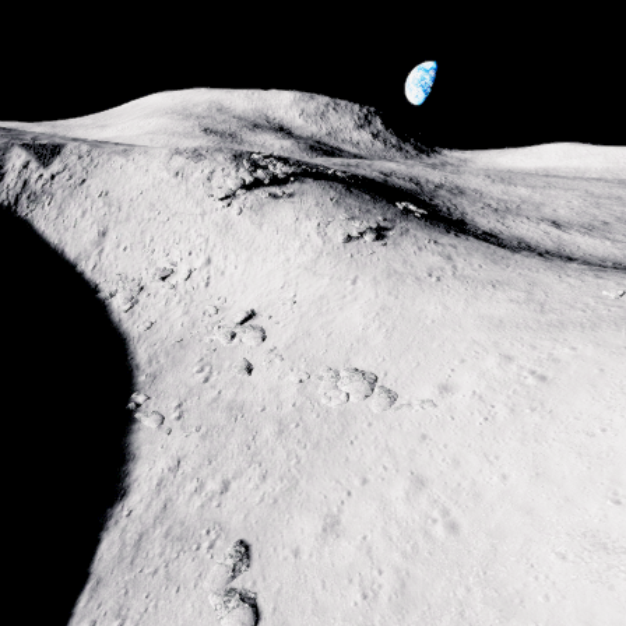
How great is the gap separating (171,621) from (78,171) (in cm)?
4206

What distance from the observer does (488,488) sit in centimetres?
1439

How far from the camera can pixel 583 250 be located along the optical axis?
1728 inches

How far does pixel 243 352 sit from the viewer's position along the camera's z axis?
27.5 m

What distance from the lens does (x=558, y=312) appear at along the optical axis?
23514 millimetres

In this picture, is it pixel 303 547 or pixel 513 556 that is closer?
pixel 513 556

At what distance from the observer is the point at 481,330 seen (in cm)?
2376

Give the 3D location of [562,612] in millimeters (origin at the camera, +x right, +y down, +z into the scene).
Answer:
(5427, 6506, 10034)

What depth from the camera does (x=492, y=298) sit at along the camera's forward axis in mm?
26818

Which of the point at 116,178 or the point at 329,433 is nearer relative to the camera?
the point at 329,433

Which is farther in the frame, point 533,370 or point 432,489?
point 533,370

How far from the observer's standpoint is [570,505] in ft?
41.1

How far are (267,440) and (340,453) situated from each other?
144 inches

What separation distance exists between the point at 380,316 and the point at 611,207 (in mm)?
55168

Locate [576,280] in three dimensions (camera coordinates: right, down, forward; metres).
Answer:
(16.38, -2.08, 27.80)

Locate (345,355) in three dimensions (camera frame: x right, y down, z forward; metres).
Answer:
(1.83, 2.34, 25.06)

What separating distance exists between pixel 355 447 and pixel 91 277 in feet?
87.9

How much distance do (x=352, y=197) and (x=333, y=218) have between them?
6.08 metres

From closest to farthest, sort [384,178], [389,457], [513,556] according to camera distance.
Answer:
[513,556] < [389,457] < [384,178]

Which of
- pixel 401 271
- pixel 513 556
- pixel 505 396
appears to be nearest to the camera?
pixel 513 556

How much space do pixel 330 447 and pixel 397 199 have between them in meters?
38.2

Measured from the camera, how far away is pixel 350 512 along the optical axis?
1528 cm

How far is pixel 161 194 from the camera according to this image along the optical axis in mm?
41152
